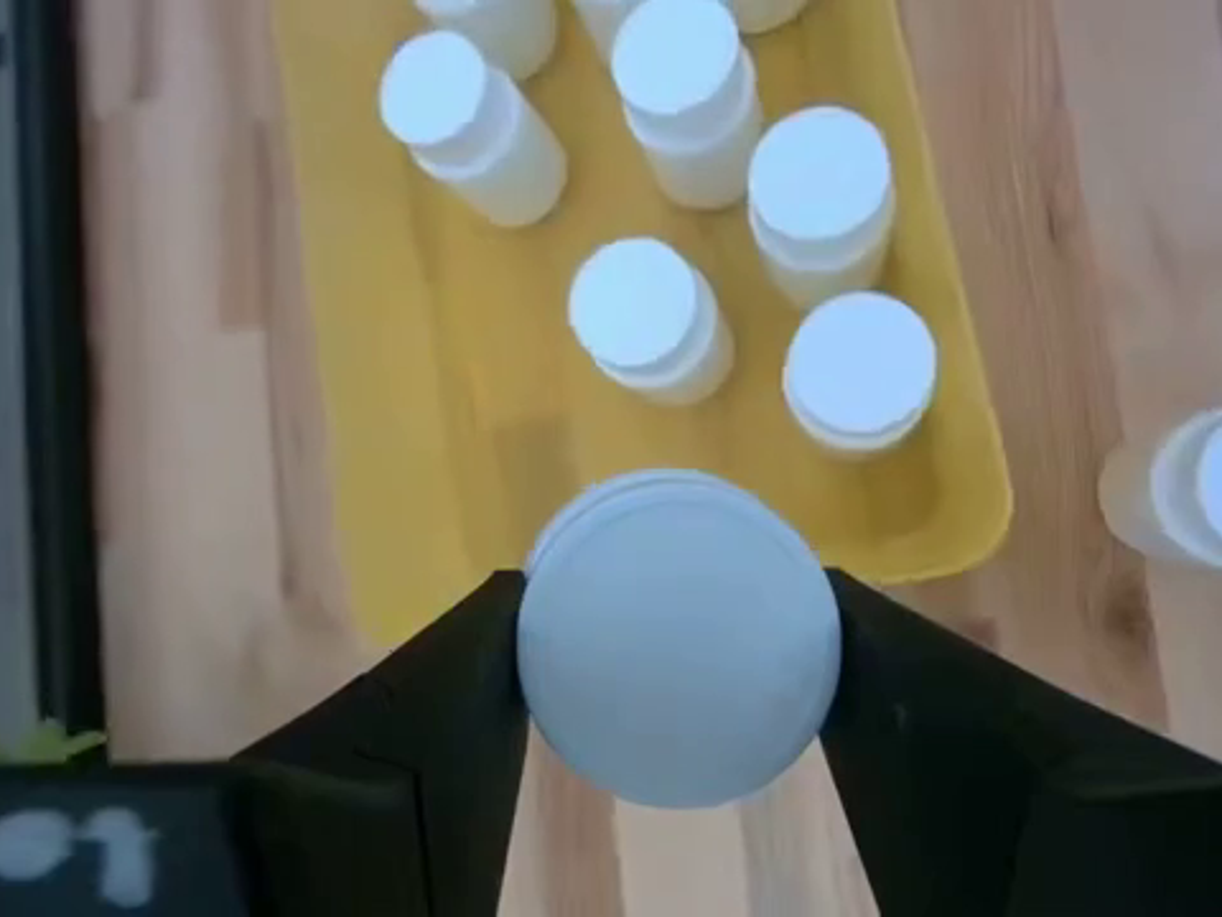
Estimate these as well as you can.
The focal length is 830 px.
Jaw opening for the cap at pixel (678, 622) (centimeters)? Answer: 3 cm.
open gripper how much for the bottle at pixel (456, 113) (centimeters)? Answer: 4 cm.
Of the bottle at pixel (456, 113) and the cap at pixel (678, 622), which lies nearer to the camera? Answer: The cap.
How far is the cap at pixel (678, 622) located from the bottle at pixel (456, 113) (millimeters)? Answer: 201 mm.
